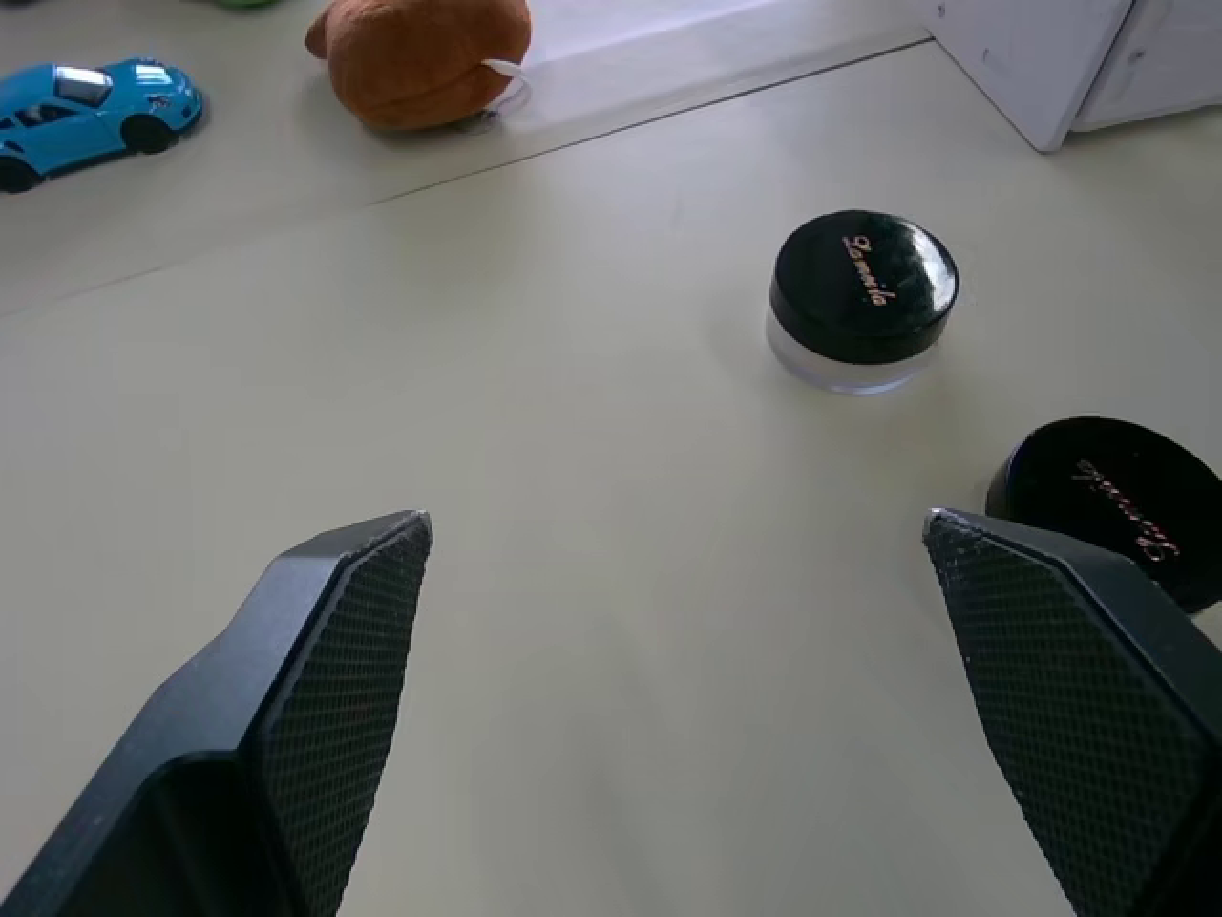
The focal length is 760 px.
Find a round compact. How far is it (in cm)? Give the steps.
Position in the image: (863, 297)
Edges: (830, 389), (887, 217)
Span in pixels = sqrt((887 - 830)^2 + (389 - 217)^2) = 181 px
Real span: about 5.6 cm
Depth = focal length * real span / span in pixels = 760 * 5.6 / 181 = 23.5 cm
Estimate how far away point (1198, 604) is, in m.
0.162
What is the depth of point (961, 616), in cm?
9.5
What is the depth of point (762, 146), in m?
0.293
